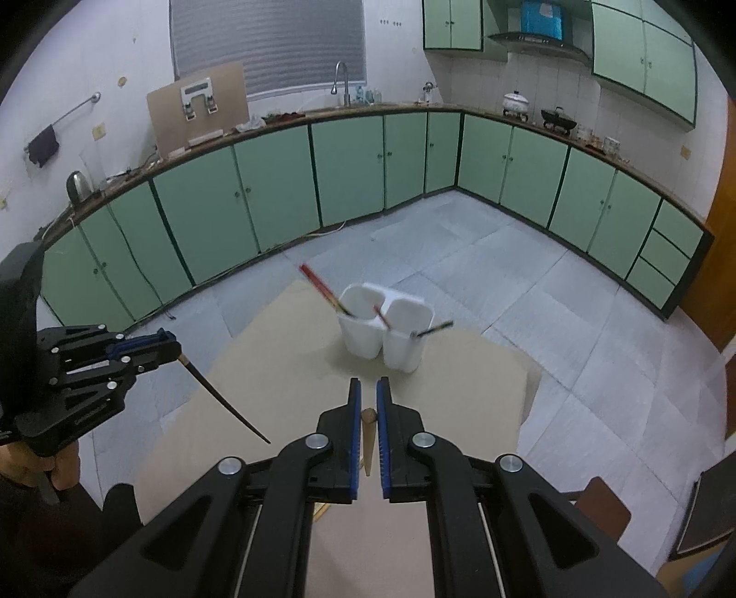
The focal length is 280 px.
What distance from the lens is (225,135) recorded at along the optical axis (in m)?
1.140

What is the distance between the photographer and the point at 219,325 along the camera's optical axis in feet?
4.193

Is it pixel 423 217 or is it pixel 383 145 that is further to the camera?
pixel 423 217

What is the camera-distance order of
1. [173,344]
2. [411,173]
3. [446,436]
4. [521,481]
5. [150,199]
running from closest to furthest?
[521,481], [173,344], [446,436], [150,199], [411,173]

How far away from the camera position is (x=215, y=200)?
1.219 metres

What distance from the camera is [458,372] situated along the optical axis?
1.638ft

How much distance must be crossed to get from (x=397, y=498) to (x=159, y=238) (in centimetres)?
155.4

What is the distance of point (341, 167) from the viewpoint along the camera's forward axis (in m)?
1.548

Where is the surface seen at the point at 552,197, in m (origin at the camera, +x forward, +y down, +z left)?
(1.608, -0.846, -1.343)

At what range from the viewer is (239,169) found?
3.943ft

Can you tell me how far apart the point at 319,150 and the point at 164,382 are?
4.791ft

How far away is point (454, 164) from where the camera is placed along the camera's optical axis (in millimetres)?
2136

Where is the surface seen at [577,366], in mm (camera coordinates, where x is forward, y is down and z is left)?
(1038, 249, -978)

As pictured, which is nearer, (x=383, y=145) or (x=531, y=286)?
(x=531, y=286)

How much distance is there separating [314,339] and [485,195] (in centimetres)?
217.9

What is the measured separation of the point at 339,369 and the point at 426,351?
0.553 feet

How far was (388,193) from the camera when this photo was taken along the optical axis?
1873 mm

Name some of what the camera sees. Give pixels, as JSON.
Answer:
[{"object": "light wooden chopstick", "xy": [368, 437]}]
